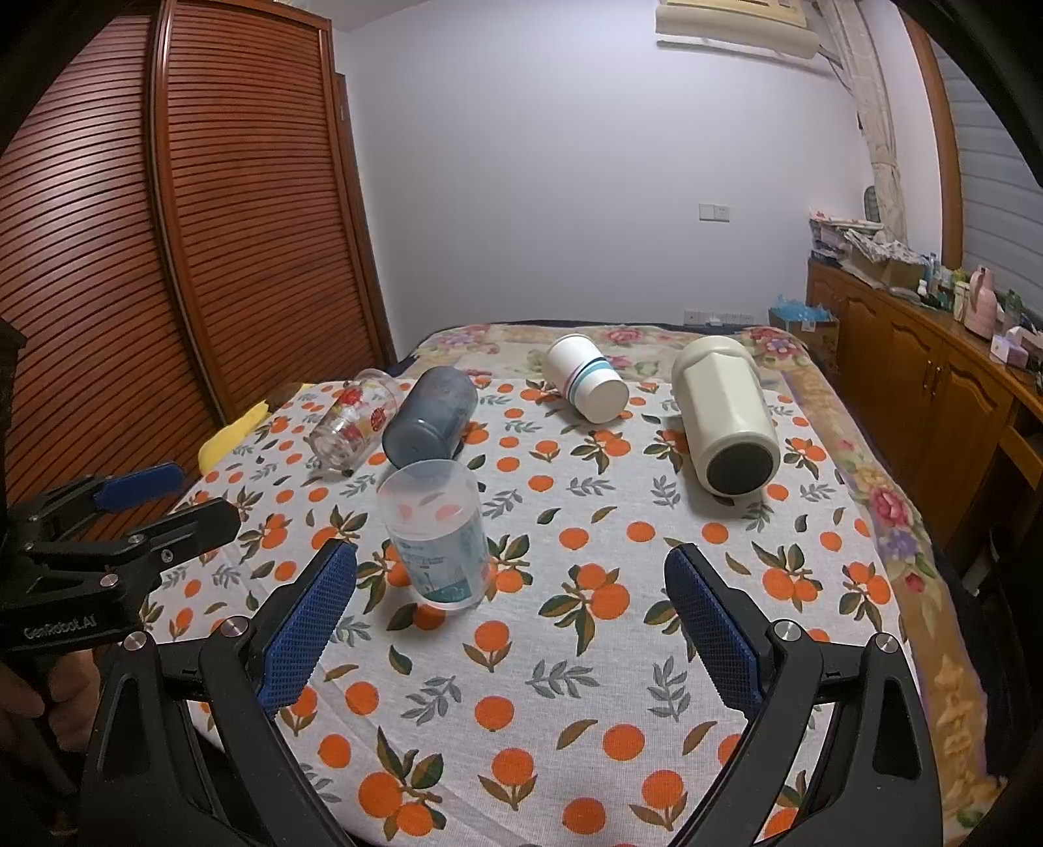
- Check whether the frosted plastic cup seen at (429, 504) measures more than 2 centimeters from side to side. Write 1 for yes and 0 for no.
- 1
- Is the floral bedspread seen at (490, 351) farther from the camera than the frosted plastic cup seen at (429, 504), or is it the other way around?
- The floral bedspread.
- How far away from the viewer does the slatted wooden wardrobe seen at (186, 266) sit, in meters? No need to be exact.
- 0.61 meters.
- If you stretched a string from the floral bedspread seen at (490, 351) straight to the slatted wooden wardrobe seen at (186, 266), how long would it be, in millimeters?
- 949 millimeters.
